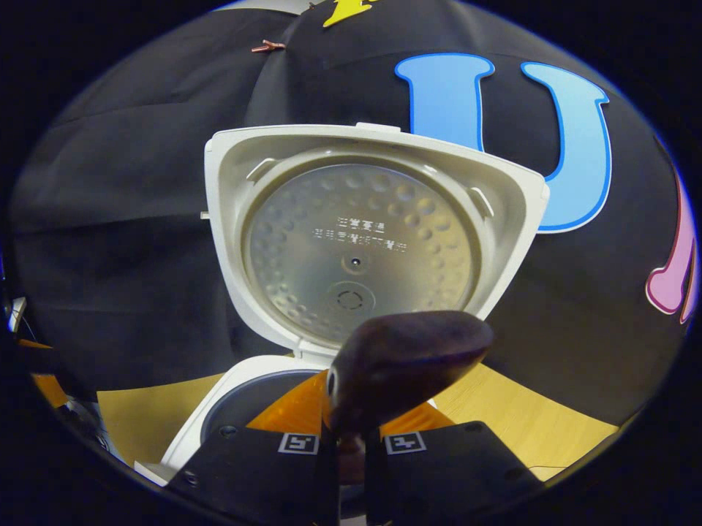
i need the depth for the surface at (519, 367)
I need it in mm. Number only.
294

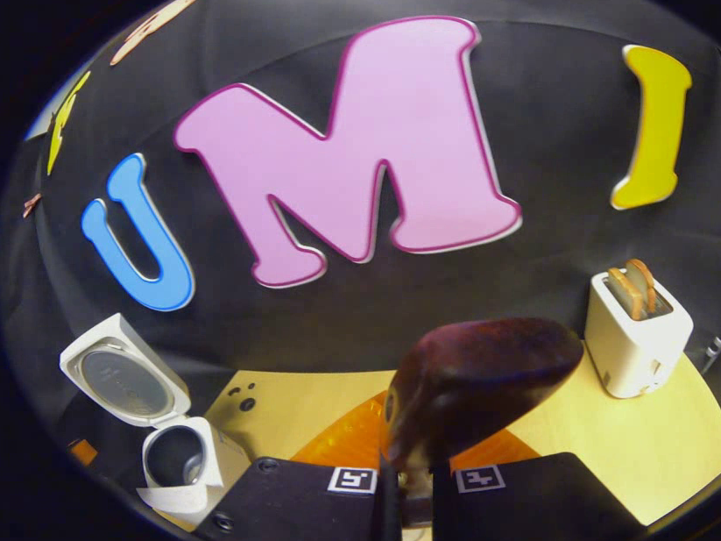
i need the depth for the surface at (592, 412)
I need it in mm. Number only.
282

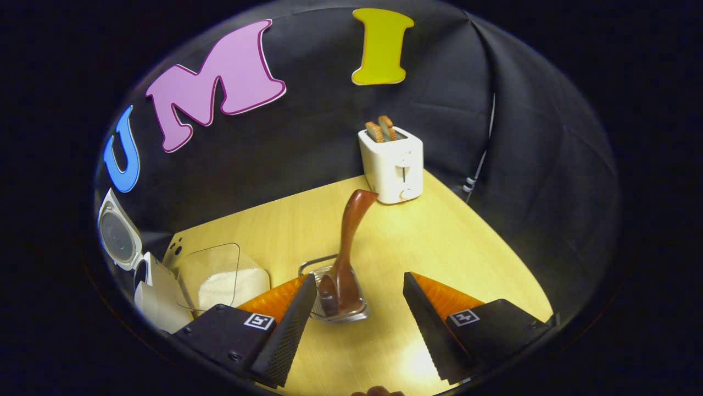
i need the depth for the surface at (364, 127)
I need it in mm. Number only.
457

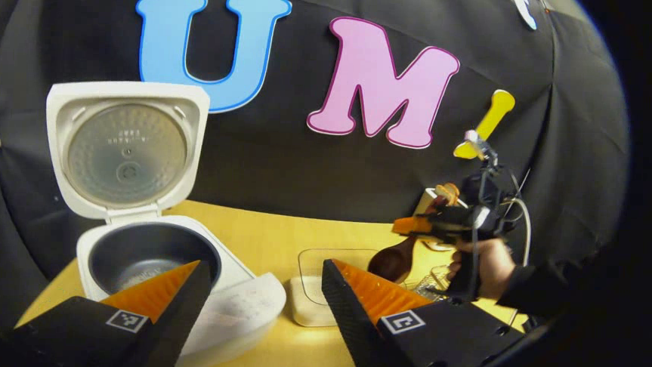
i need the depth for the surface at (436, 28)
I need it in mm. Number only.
440

